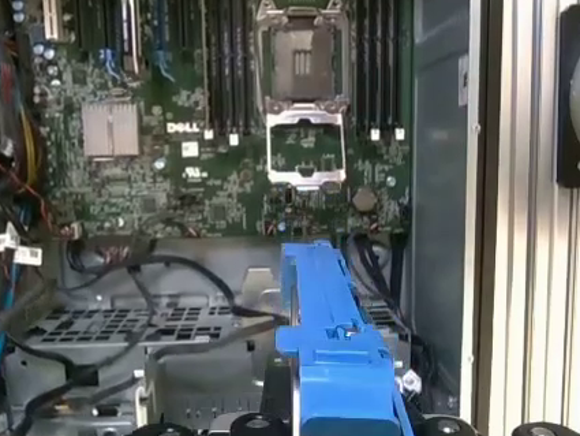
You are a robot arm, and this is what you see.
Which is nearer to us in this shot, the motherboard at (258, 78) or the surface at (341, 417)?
the surface at (341, 417)
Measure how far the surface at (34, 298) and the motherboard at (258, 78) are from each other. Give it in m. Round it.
0.25 m
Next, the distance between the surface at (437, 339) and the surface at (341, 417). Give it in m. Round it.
0.31 m
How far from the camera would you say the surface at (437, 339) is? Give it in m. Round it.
0.40 m
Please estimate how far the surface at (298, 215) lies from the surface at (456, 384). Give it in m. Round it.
0.19 m
